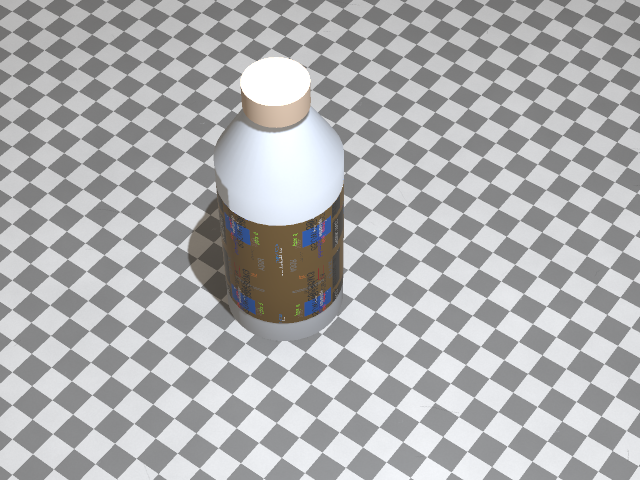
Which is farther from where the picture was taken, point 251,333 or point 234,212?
point 251,333

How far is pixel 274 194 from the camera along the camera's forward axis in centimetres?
59.6

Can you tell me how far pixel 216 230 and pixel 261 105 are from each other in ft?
0.54

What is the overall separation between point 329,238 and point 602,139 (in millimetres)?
210

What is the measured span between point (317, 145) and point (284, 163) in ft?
0.06

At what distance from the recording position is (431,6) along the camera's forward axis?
32.93 inches

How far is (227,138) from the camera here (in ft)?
1.99

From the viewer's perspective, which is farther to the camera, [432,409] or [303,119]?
[432,409]

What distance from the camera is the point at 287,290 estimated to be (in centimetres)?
64.6

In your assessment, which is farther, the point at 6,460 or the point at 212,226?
the point at 212,226

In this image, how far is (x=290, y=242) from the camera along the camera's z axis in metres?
0.62

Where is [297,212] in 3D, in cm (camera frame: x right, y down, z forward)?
(-1.0, -1.2, 60.4)

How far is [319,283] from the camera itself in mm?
651

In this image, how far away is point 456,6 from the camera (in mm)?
836

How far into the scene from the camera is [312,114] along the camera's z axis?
1.957 feet

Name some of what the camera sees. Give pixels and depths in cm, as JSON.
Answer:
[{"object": "bottle", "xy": [281, 206], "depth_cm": 59.9}]

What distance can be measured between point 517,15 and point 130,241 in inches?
11.15

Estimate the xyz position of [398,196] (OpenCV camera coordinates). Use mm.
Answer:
(43, -24, 738)
